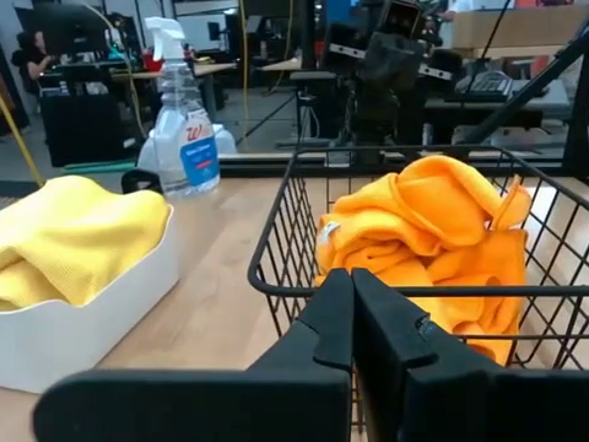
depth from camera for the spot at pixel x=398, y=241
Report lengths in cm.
33.8 cm
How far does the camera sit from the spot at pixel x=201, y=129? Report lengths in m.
0.700 m
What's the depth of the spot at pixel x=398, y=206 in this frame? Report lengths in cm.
33.6 cm
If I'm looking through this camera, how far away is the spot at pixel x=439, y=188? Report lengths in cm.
34.5 cm
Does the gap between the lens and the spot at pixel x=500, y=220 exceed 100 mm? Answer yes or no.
Yes
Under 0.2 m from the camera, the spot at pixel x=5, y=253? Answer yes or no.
No
